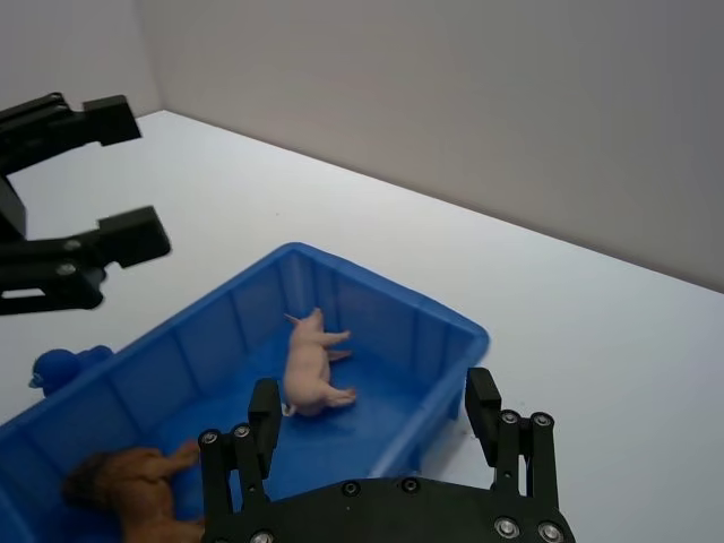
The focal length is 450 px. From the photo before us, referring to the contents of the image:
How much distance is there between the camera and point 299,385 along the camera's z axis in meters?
0.299

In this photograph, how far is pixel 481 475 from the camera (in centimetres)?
28.0

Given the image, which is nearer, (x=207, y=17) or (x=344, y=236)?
(x=344, y=236)

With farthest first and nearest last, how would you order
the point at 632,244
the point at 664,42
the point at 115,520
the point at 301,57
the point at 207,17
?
the point at 207,17 > the point at 301,57 > the point at 632,244 > the point at 664,42 > the point at 115,520

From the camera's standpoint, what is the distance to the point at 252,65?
2.136 ft

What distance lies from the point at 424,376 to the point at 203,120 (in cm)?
68.0

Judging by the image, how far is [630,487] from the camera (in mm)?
272

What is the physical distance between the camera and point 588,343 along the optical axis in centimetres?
36.4

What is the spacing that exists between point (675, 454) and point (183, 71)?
0.845 metres

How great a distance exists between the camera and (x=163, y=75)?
815 mm

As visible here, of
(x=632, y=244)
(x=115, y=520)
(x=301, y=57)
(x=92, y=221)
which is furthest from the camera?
(x=301, y=57)

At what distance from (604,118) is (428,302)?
25.8 centimetres

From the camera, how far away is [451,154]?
1.707 feet

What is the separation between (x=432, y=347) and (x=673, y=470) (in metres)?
0.167

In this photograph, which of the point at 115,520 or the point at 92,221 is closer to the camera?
the point at 115,520

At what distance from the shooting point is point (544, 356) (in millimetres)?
354

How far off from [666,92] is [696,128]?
3.8 centimetres

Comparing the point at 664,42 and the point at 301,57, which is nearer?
the point at 664,42

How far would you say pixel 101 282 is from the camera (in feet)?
0.483

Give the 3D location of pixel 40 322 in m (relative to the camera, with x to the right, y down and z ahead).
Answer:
(-0.294, 0.047, 0.406)

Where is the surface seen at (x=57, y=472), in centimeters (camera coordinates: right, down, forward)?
(-17.7, 11.7, 25.8)

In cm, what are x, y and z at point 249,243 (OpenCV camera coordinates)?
(-12.2, -3.1, 49.5)

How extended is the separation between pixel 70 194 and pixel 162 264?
9.77 inches
